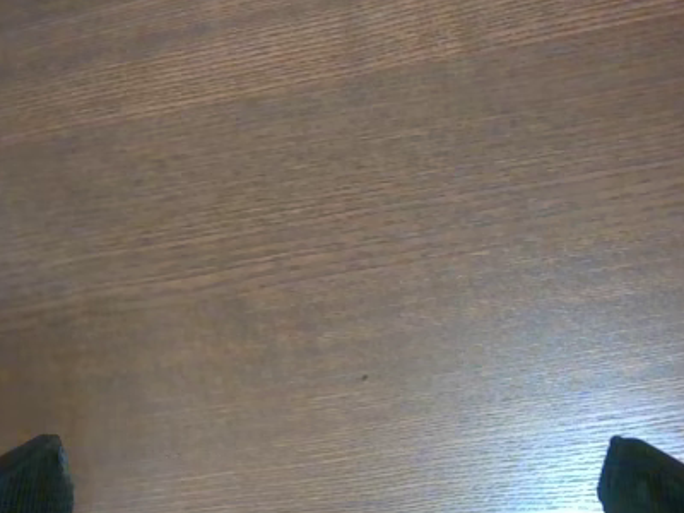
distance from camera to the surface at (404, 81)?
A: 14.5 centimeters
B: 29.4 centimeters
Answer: B
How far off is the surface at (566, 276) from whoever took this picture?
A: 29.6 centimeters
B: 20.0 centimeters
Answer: A
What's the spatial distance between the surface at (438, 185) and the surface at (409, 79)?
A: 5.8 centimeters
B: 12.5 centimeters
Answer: A
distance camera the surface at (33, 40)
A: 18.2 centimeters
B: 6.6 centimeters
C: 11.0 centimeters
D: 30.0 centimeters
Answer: D
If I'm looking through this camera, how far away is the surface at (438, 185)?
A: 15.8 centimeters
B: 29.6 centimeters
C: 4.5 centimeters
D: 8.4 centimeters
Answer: B
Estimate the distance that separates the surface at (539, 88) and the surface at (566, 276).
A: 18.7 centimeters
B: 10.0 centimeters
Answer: B
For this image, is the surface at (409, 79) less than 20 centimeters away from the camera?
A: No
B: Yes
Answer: A
